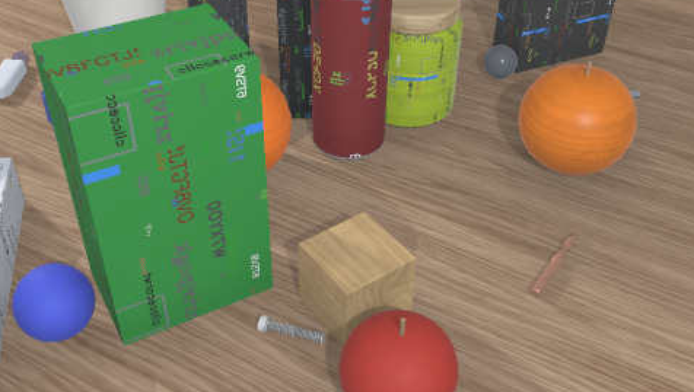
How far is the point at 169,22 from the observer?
1.338 feet

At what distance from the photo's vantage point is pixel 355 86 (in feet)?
1.769

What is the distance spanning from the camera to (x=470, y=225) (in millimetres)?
534

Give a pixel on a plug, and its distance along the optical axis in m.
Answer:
(8, 76), 0.636 m

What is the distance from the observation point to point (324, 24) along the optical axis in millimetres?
516

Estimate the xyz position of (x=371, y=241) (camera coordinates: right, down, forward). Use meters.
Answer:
(0.014, 0.025, 0.453)

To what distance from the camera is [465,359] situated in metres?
0.451

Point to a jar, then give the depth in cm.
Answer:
(422, 51), 56.5 cm

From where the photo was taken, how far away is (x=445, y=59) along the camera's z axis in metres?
0.578

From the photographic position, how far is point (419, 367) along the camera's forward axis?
38.3 cm

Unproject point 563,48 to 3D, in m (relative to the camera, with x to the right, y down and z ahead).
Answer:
(0.184, -0.125, 0.682)

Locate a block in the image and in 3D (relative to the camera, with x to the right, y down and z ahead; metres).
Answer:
[355,274], at (0.004, 0.042, 0.434)

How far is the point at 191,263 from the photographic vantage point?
442 mm
